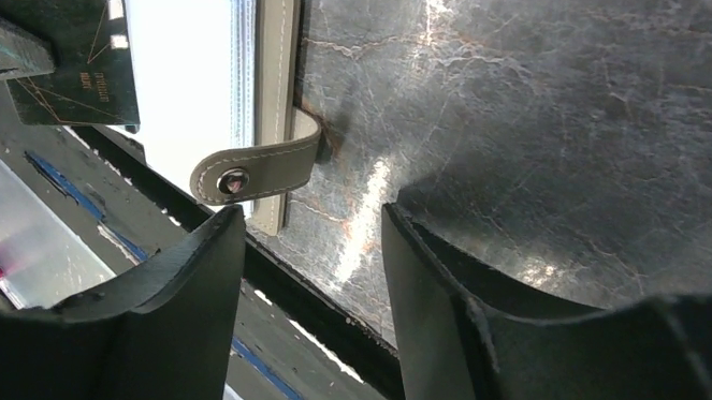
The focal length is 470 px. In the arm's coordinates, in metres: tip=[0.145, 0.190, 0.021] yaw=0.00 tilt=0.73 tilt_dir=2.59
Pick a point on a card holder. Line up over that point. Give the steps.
Card holder: pixel (255, 173)
Spot straight below the gripper: (344, 188)
Offset right in the picture: about -0.009 m
Offset up in the picture: about 0.019 m
Picture right, in the arm's axes = (cos(yaw), sin(yaw)) = (cos(0.00), sin(0.00)) = (1.000, 0.000)
Picture up, in the arm's axes = (-sin(yaw), cos(yaw)) = (0.000, 1.000)
Move = offset right * picture right + offset up * picture up = -0.009 * (1.000, 0.000) + 0.019 * (0.000, 1.000) = (-0.009, 0.019) m
Target = tip + move = (0.145, 0.190) + (-0.009, 0.019) = (0.136, 0.209) m
Length of the move = sqrt((-0.009)^2 + 0.019^2) = 0.021 m
Lined up before moving (within 0.02 m)? 0.021 >= 0.02, so no
